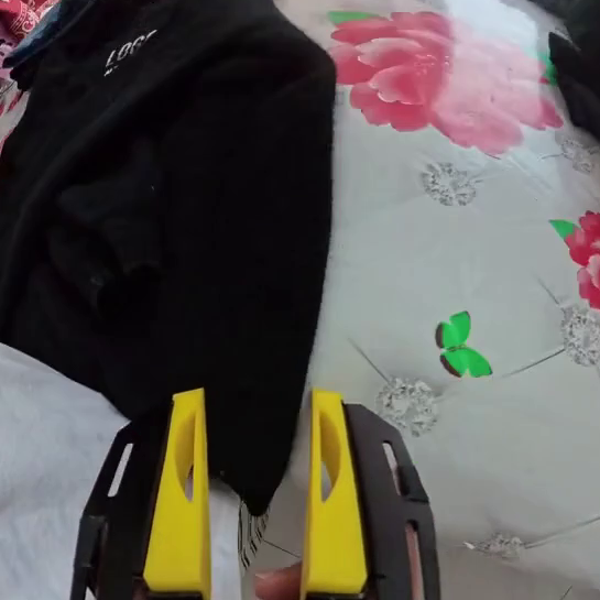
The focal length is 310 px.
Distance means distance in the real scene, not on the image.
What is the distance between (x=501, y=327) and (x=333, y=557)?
0.578 feet

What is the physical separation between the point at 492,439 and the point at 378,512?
0.14 metres

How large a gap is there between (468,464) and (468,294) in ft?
0.33

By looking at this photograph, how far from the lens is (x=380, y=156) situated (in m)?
0.23

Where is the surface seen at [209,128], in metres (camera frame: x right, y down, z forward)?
(-0.071, -0.157, 0.257)

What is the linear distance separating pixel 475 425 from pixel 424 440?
33 mm

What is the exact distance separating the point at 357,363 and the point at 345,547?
138 mm

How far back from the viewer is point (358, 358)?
190 millimetres

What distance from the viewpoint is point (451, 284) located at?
0.19m

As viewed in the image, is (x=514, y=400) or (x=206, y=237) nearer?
(x=514, y=400)

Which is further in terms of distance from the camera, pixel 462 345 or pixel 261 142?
pixel 261 142

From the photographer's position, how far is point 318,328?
0.664ft

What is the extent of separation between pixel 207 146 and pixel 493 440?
30.1 cm

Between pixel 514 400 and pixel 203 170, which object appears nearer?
pixel 514 400

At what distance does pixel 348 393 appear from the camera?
0.607 feet

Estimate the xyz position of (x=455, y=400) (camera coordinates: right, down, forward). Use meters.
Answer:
(0.095, 0.053, 0.169)

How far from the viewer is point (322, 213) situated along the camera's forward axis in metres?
0.22

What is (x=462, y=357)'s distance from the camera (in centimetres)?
17.5

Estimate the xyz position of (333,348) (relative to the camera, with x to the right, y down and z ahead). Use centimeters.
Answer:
(2.1, 3.0, 19.6)

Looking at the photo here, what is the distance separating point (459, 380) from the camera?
0.563 ft

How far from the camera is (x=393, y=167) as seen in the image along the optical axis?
8.72 inches
